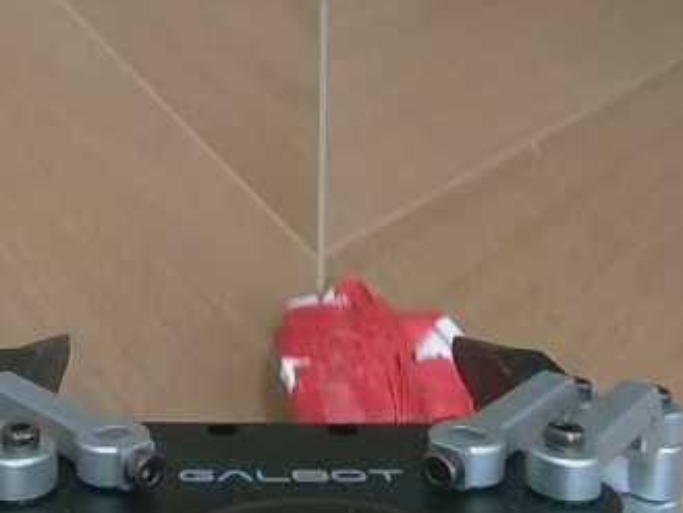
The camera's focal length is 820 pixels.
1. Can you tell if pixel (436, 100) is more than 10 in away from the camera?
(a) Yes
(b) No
a
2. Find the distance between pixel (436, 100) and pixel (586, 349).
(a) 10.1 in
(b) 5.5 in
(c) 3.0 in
b
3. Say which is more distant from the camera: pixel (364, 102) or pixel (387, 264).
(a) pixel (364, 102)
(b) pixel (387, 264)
a
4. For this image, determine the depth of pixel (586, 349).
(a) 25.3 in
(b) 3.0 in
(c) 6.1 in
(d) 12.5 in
d
